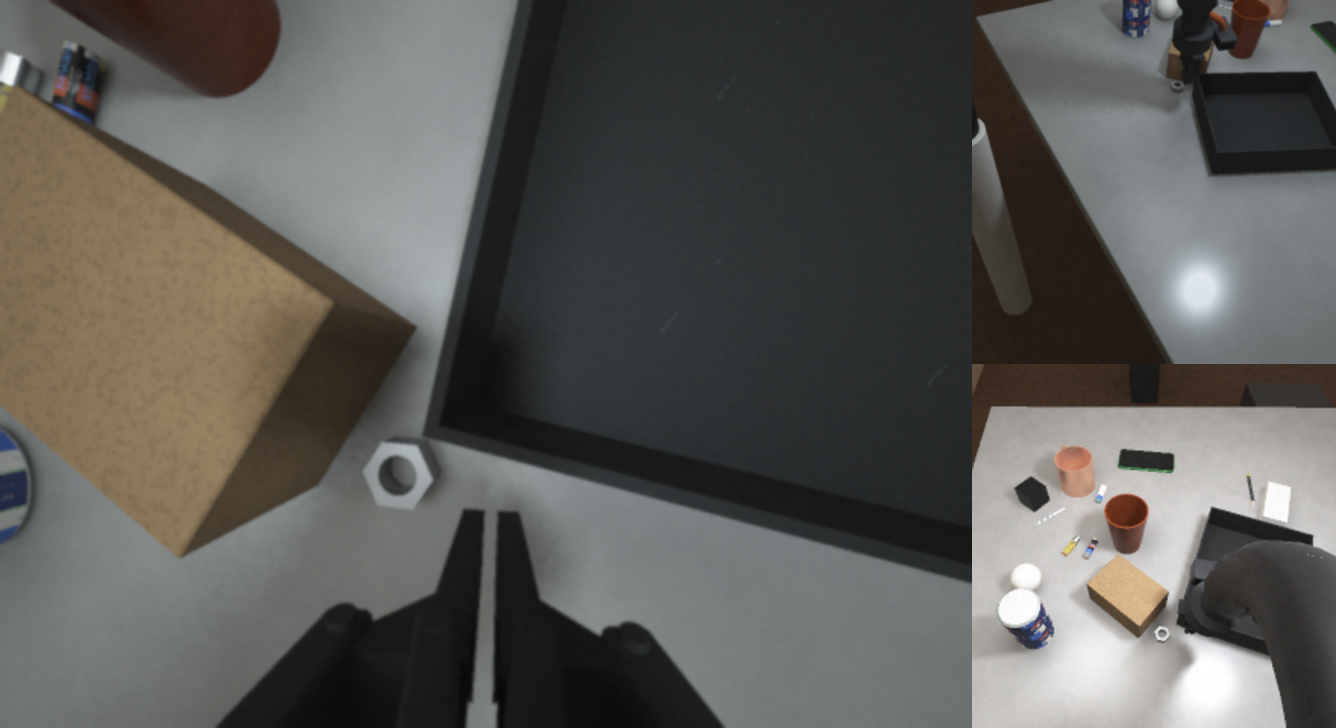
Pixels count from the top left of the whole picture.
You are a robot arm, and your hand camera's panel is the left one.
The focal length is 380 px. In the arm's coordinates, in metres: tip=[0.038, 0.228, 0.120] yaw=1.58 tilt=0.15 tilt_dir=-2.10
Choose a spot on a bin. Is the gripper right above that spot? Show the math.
Bin: pixel (731, 266)
Where the gripper would land: (510, 477)
Error right in the picture ≈ 0.079 m
Error up in the picture ≈ 0.088 m
Picture right, in the arm's axes = (cos(yaw), sin(yaw)) = (cos(1.58), sin(1.58)) = (-0.009, 1.000)
Picture up, in the arm's axes = (-sin(yaw), cos(yaw)) = (-1.000, -0.009)
Move = error right × picture right + error up × picture up = 0.079 × (-0.009, 1.000) + 0.088 × (-1.000, -0.009) = (-0.089, 0.078) m
New position = tip + move = (0.038, 0.228) + (-0.089, 0.078) = (-0.051, 0.306) m
Distance to move = √((-0.089)² + 0.078²) = 0.118 m
Lined up (within 0.02 m)? 0.118 ≥ 0.02, so no
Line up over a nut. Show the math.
Nut: pixel (386, 477)
Where the gripper would land: (510, 477)
Error right in the picture ≈ -0.052 m
Error up in the picture ≈ -0.003 m
Picture right, in the arm's axes = (cos(yaw), sin(yaw)) = (cos(1.58), sin(1.58)) = (-0.009, 1.000)
Picture up, in the arm's axes = (-sin(yaw), cos(yaw)) = (-1.000, -0.009)
Move = error right × picture right + error up × picture up = -0.052 × (-0.009, 1.000) + (-0.003) × (-1.000, -0.009) = (0.003, -0.052) m
New position = tip + move = (0.038, 0.228) + (0.003, -0.052) = (0.041, 0.176) m
Distance to move = √(0.003² + (-0.052)²) = 0.052 m
Lined up before the move (within 0.02 m)? 0.052 ≥ 0.02, so no
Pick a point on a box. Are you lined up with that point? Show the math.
Box: pixel (171, 333)
Where the gripper would land: (510, 477)
Error right in the picture ≈ -0.093 m
Error up in the picture ≈ 0.052 m
Picture right, in the arm's axes = (cos(yaw), sin(yaw)) = (cos(1.58), sin(1.58)) = (-0.009, 1.000)
Picture up, in the arm's axes = (-sin(yaw), cos(yaw)) = (-1.000, -0.009)
Move = error right × picture right + error up × picture up = -0.093 × (-0.009, 1.000) + 0.052 × (-1.000, -0.009) = (-0.051, -0.093) m
New position = tip + move = (0.038, 0.228) + (-0.051, -0.093) = (-0.013, 0.135) m
Distance to move = √((-0.051)² + (-0.093)²) = 0.106 m
Lined up (within 0.02 m)? 0.106 ≥ 0.02, so no
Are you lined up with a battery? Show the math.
Battery: pixel (80, 82)
Where the gripper would land: (510, 477)
Error right in the picture ≈ -0.213 m
Error up in the picture ≈ 0.172 m
Picture right, in the arm's axes = (cos(yaw), sin(yaw)) = (cos(1.58), sin(1.58)) = (-0.009, 1.000)
Picture up, in the arm's axes = (-sin(yaw), cos(yaw)) = (-1.000, -0.009)
Move = error right × picture right + error up × picture up = -0.213 × (-0.009, 1.000) + 0.172 × (-1.000, -0.009) = (-0.170, -0.215) m
New position = tip + move = (0.038, 0.228) + (-0.170, -0.215) = (-0.132, 0.013) m
Distance to move = √((-0.170)² + (-0.215)²) = 0.274 m
Lined up (within 0.02 m)? 0.274 ≥ 0.02, so no
